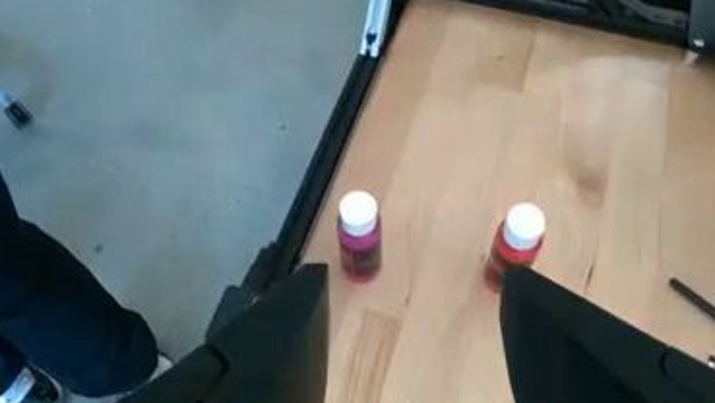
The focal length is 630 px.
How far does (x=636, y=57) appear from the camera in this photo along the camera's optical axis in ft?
2.098

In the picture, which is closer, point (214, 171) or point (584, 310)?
point (584, 310)

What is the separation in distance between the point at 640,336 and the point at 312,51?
5.783 feet

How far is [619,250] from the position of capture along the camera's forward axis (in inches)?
20.98

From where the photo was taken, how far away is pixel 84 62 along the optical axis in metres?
1.780

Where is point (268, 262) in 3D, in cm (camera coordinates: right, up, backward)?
(-7.1, -4.9, -50.8)

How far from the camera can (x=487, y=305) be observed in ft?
1.686

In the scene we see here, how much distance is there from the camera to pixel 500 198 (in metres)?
0.562

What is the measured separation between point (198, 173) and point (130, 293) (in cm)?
33.9

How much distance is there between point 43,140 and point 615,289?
155.4cm

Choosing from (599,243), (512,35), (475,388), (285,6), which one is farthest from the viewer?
(285,6)

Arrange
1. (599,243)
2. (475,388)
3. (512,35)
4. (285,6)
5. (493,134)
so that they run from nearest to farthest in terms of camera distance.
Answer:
1. (475,388)
2. (599,243)
3. (493,134)
4. (512,35)
5. (285,6)

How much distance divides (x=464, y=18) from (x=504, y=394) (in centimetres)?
39.7

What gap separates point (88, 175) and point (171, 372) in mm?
1664

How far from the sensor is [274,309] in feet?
0.282

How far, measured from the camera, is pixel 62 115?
1.691m

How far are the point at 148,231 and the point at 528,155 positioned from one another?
1140 millimetres

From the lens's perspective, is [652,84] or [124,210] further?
[124,210]

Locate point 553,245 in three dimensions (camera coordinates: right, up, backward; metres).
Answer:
(0.168, -0.037, -0.537)

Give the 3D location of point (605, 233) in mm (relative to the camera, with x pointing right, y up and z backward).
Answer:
(215, -27, -542)

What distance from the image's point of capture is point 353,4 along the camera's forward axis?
6.119ft

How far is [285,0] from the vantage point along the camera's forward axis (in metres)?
1.881

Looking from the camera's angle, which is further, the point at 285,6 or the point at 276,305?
the point at 285,6
